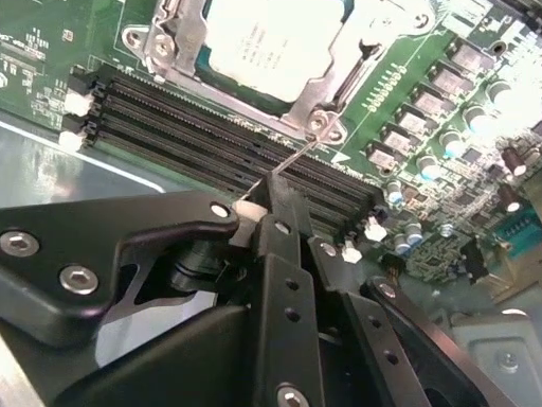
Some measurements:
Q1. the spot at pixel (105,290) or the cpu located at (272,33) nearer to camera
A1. The nearer one is the spot at pixel (105,290).

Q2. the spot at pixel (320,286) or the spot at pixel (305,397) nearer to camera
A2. The nearer one is the spot at pixel (305,397).

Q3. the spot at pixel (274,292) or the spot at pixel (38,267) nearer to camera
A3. The nearer one is the spot at pixel (38,267).

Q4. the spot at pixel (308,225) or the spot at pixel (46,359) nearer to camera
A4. The nearer one is the spot at pixel (46,359).

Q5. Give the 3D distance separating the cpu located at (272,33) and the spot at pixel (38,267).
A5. approx 12.1 centimeters

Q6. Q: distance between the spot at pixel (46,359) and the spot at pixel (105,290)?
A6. About 1.4 centimeters, straight-line.

